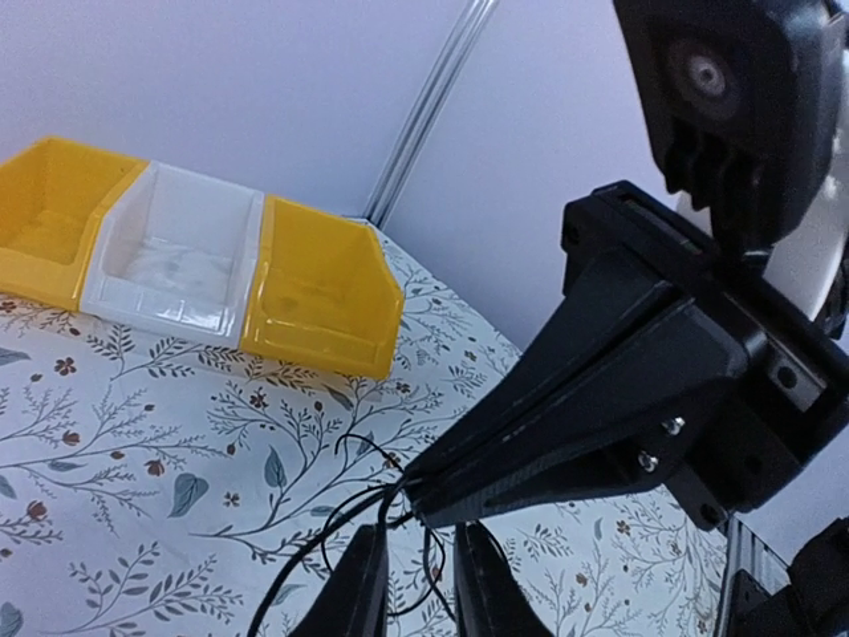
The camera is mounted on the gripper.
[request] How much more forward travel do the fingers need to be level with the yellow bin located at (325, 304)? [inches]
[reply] About 13.7 in, forward only.
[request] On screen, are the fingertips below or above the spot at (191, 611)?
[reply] In the photo, the fingertips are above the spot at (191, 611).
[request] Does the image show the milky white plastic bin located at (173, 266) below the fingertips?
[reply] No.
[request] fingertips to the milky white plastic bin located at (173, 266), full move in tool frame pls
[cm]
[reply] It's 23.2 cm left, 3.6 cm down and 29.6 cm forward.
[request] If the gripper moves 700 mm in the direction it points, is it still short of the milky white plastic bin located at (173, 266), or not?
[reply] No
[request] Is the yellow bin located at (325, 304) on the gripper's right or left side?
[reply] Left!
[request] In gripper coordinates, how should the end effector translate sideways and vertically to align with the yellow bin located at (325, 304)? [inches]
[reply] To line the gripper up with the yellow bin located at (325, 304) in its own frame, it should move 3.8 in left and 3.9 in down.
